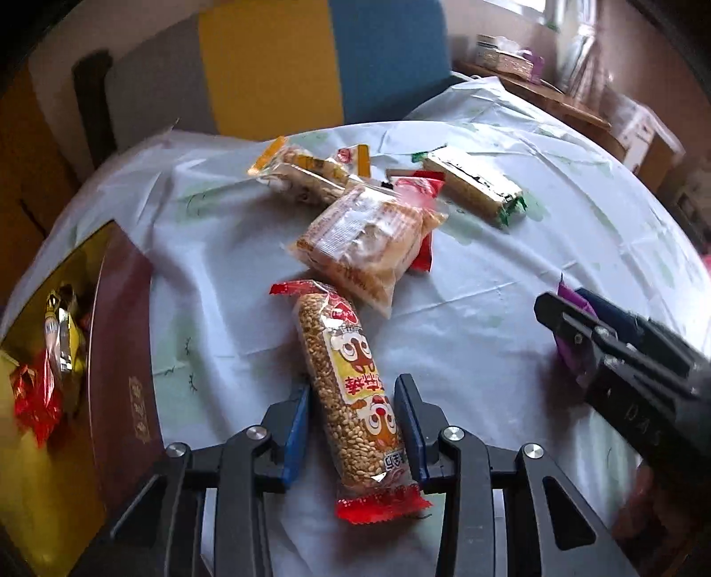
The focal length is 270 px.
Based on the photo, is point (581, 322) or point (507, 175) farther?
point (507, 175)

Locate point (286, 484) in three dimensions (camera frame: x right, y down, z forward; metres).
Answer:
(-0.018, 0.049, 0.064)

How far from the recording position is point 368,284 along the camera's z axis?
13.3cm

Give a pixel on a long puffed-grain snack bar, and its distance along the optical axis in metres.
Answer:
(349, 382), 0.102 metres

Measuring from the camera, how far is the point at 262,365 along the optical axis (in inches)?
5.22

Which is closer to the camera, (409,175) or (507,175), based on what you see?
(409,175)

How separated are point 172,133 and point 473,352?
0.78 meters

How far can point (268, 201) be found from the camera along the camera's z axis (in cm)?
20.3

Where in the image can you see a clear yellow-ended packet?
(307,171)

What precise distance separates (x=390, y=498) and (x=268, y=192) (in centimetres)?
22.7

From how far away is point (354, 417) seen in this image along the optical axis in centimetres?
9.4

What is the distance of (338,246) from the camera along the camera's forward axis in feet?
0.46

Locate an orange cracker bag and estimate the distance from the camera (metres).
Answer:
(369, 242), 0.138 metres

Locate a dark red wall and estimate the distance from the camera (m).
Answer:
(127, 355), 0.108 m

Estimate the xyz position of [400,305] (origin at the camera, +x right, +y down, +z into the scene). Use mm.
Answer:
(27, -2, 151)

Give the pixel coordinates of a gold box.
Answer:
(31, 444)

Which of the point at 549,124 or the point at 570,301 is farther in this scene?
the point at 549,124

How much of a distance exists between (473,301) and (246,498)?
150mm

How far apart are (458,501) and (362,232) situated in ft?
0.42

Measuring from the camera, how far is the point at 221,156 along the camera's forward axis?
10.60 inches

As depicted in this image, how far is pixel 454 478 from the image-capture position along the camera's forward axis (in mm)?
63

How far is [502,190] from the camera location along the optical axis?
0.18m
